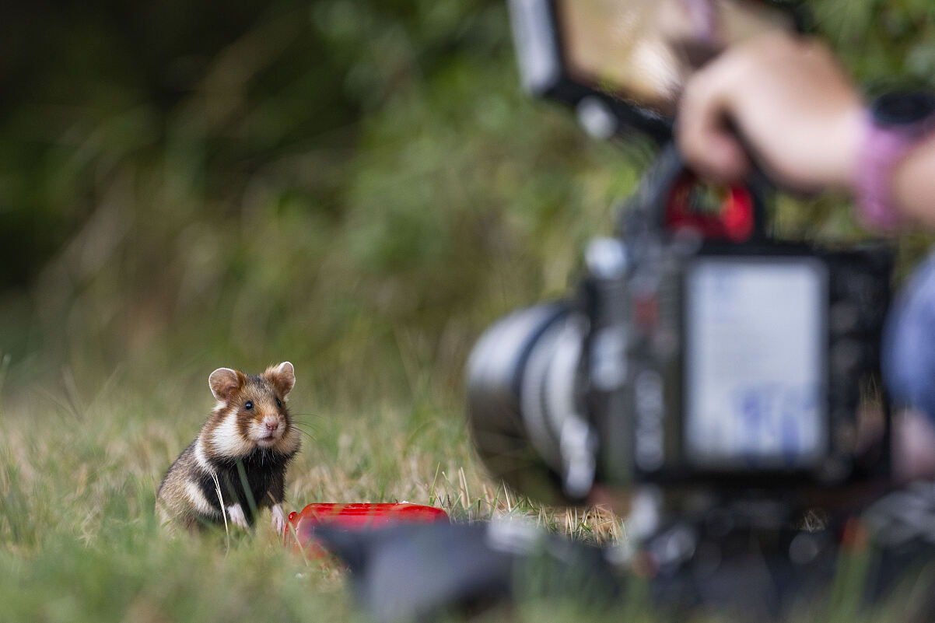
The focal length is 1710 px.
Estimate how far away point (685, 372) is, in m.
1.16
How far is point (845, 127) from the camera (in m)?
1.19
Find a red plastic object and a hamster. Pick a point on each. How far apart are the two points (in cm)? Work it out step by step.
Red plastic object: pixel (351, 519), depth ≈ 131.1 cm
Hamster: pixel (235, 455), depth ≈ 137.9 cm
Gap across the image ≈ 10.8 cm
Depth gap = 137.9 - 131.1 = 6.8 cm
Straight-line distance = sqrt(gap across the image^2 + depth gap^2) = sqrt(10.8^2 + 6.8^2) = 12.8 cm
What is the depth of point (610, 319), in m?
1.19
